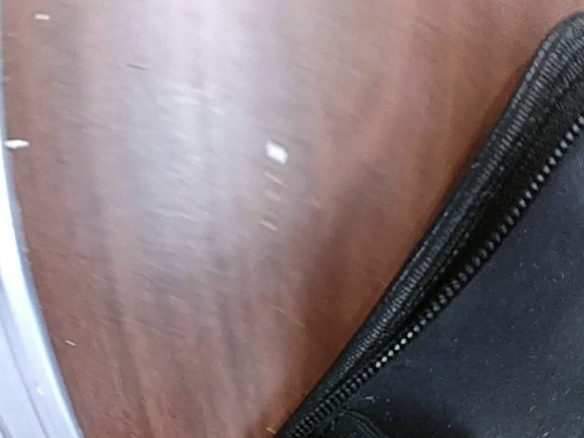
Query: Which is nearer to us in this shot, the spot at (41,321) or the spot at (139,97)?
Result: The spot at (139,97)
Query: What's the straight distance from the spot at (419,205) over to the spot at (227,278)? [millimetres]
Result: Around 47 mm
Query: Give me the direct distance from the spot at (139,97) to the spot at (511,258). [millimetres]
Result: Around 87 mm
